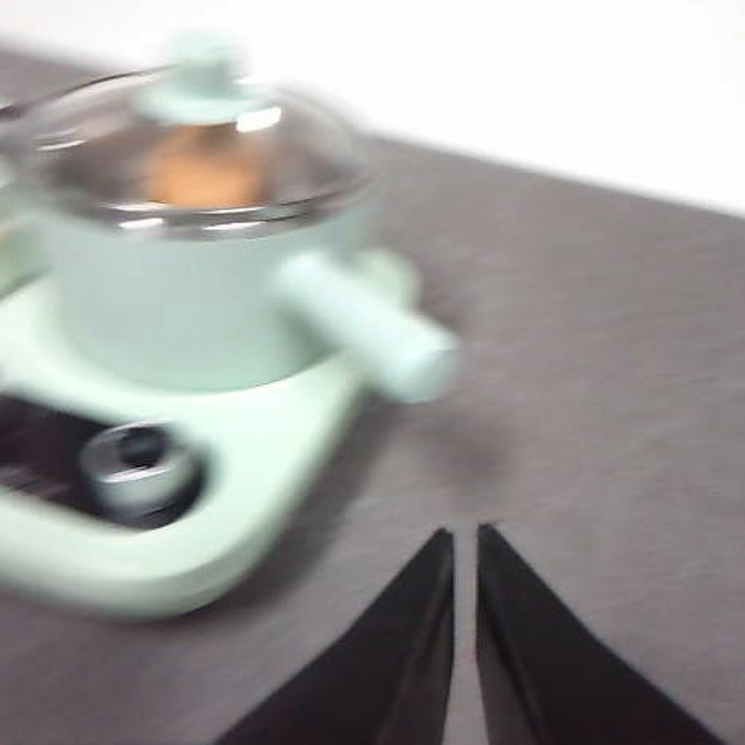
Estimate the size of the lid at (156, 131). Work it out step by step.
Real span ≈ 15.0 cm
Opposite edges: (29, 122), (365, 148)
Span in the image = √((365 - 29)² + (148 - 122)²) = 337 px
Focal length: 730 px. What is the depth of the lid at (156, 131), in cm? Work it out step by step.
Depth = focal length · real span / span in the image = 730 · 15.0 / 337 = 32.5 cm
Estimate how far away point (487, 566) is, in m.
0.10
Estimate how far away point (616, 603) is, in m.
0.34
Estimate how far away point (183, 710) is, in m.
0.28
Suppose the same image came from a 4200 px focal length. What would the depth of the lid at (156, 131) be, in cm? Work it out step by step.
Depth = focal length · real span / span in the image = 4200 · 15.0 / 337 = 186.9 cm
